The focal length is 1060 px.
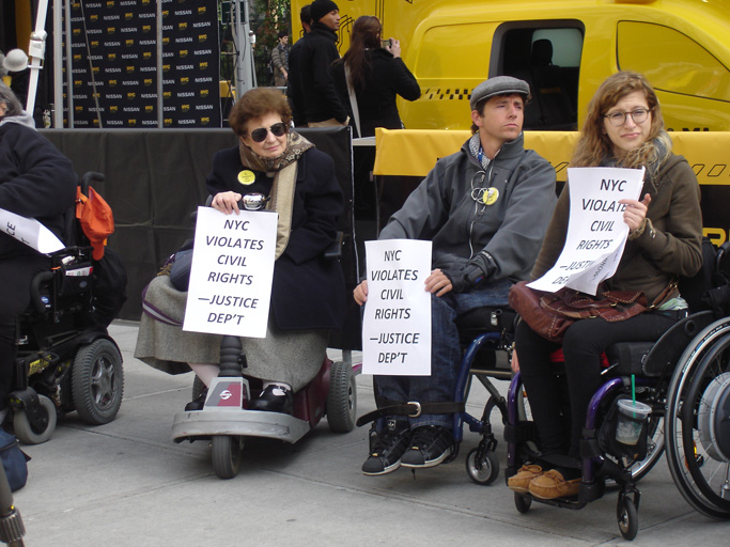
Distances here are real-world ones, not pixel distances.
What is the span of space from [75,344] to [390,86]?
13.3 ft

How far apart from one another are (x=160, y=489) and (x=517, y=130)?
2032 mm

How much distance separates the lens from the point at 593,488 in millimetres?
3426

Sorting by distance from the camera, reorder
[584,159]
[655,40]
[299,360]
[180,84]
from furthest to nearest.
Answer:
[180,84], [655,40], [299,360], [584,159]

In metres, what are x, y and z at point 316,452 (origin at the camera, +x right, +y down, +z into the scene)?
(-0.21, 0.79, 4.69)

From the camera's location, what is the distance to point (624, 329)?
11.5 ft

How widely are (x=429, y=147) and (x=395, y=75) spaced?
3.24m

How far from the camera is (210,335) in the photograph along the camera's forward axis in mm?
4572

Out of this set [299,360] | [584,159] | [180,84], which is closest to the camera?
[584,159]

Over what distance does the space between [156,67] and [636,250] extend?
9395 mm

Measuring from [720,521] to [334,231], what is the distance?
2.05 metres

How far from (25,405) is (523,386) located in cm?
229

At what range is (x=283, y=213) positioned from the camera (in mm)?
4624

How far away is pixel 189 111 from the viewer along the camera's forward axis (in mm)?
11884

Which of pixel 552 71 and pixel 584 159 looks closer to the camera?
pixel 584 159

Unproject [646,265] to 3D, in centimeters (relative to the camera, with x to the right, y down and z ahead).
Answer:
(96, -3, 364)

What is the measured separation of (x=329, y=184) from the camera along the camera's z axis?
476 centimetres

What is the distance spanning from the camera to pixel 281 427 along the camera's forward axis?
4335 mm

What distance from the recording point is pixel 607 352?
11.5 ft

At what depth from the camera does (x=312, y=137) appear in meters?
5.63

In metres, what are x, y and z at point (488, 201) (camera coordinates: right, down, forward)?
(0.51, -0.30, 4.38)

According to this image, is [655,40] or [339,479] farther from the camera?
[655,40]

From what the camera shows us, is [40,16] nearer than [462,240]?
No
